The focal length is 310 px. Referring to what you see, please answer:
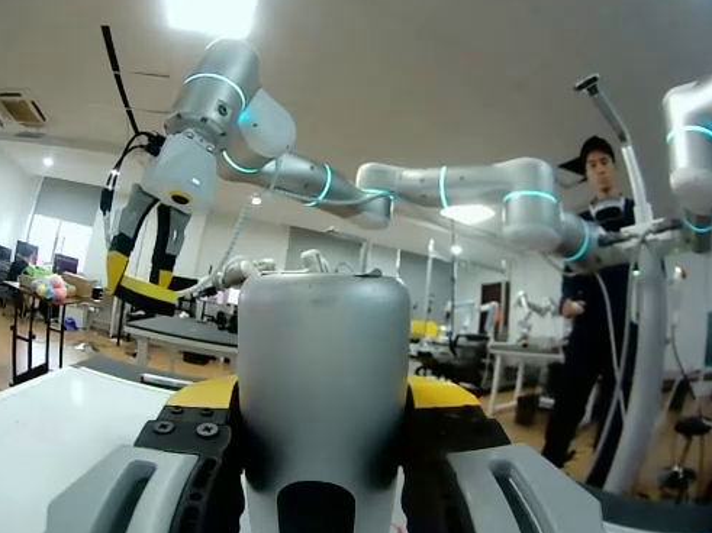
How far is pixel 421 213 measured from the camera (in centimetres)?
455.8

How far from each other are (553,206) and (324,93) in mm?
2207

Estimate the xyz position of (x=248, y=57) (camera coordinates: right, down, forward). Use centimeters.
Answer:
(-15.2, -30.8, 35.4)

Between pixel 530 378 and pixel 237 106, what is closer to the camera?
pixel 237 106

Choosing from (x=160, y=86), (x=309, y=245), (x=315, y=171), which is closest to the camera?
(x=315, y=171)

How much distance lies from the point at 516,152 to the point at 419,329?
9.749 feet

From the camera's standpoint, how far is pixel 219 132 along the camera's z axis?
1.086 feet

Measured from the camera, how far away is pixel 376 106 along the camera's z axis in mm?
2343

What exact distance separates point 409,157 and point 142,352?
9.768 ft

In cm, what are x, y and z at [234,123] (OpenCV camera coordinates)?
(-16.3, -19.4, 36.1)

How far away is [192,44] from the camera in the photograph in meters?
1.54

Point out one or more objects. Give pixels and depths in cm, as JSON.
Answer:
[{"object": "probe", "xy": [324, 383], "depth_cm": 7.1}]

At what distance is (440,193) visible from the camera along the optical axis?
654 mm

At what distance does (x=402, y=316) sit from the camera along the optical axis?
8.3 cm

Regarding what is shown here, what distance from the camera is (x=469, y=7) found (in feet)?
4.01

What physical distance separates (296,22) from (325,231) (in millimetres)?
3794

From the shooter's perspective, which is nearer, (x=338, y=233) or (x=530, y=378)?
(x=530, y=378)

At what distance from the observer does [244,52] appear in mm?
348
